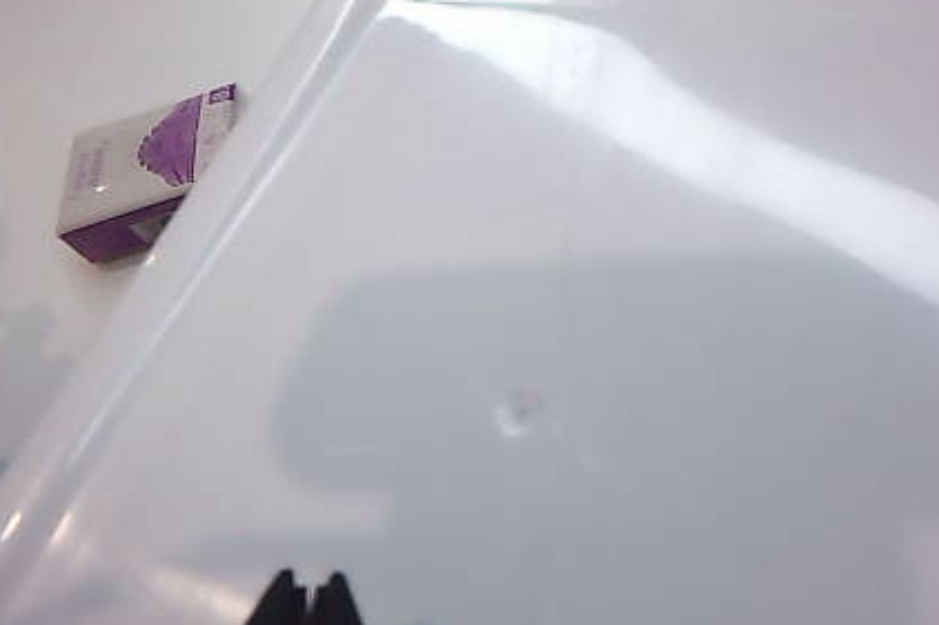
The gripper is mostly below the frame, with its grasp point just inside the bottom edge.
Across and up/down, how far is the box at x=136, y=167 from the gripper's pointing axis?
Move 10.1cm to the left and 10.4cm down.
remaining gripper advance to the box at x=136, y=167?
The box at x=136, y=167 is 27.8cm ahead.
